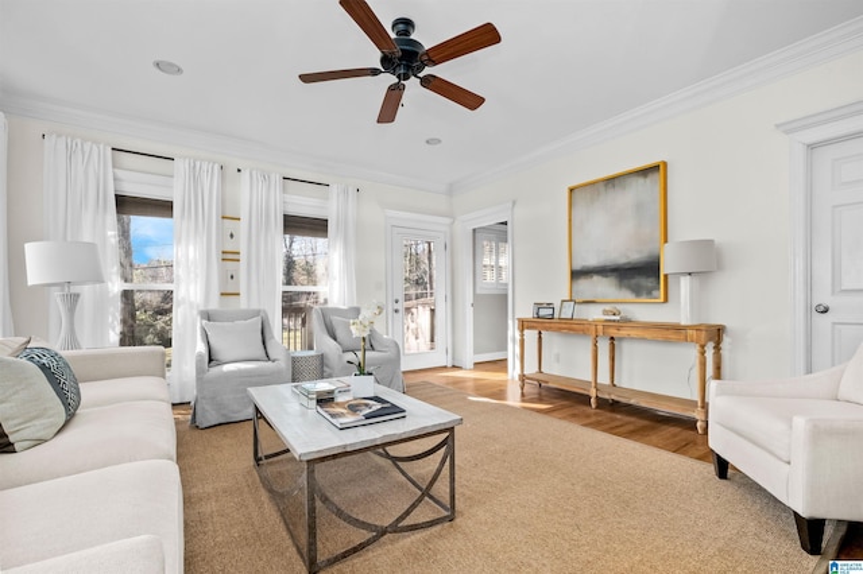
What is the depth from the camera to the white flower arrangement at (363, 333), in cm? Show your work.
Edge pixels: (375, 303), (358, 375)
True size parallel to the image plane ≈ 40.1 cm
Size in pixels = √((375 − 358)² + (375 − 303)²) = 74 px
Focal length ≈ 410 px
Distance from the camera = focal length × true size ÷ size in pixels = 410 × 40.1 ÷ 74 = 222.2 cm
